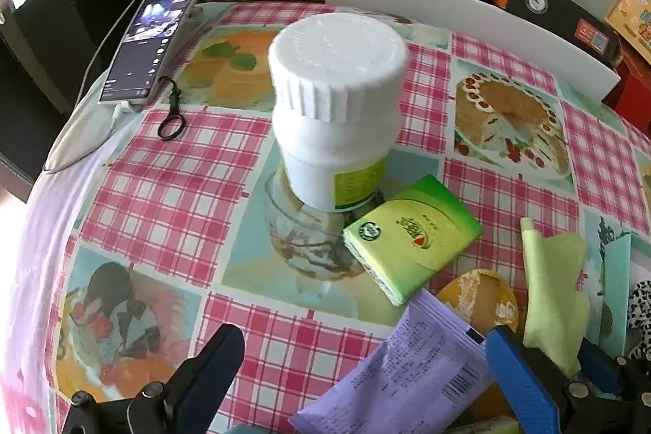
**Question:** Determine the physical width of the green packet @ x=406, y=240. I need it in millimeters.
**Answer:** ~46 mm

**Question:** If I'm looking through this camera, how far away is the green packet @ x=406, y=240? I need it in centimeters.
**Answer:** ~14.9 cm

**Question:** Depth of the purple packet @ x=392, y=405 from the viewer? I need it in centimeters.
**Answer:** ~12.9 cm

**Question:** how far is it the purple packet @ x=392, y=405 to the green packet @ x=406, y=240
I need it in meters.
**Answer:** ~0.083 m

